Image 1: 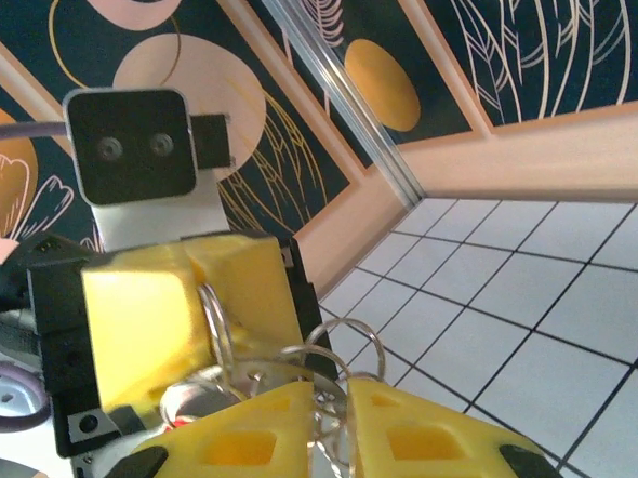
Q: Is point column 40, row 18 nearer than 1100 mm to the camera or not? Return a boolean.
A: True
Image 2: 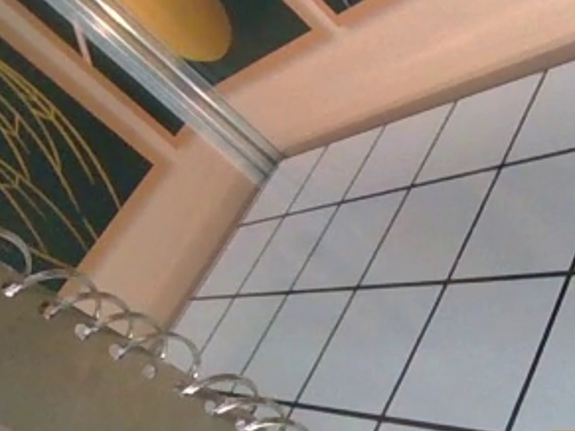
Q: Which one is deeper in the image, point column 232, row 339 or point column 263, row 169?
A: Point column 263, row 169
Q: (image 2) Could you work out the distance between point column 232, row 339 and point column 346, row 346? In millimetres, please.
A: Roughly 178 mm
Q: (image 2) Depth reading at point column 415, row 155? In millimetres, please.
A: Roughly 669 mm
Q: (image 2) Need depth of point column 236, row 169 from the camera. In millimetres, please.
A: Roughly 972 mm
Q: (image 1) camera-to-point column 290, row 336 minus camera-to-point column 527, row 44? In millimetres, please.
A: Roughly -372 mm
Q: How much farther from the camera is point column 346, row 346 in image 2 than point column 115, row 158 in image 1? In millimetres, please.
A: 392 mm
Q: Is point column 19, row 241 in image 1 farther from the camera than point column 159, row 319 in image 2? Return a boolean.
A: False
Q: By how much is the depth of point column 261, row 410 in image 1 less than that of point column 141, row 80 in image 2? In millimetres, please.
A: 839 mm
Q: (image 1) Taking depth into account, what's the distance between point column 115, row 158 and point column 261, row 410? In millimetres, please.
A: Roughly 126 mm
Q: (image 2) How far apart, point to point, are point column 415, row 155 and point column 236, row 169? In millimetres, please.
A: Roughly 349 mm
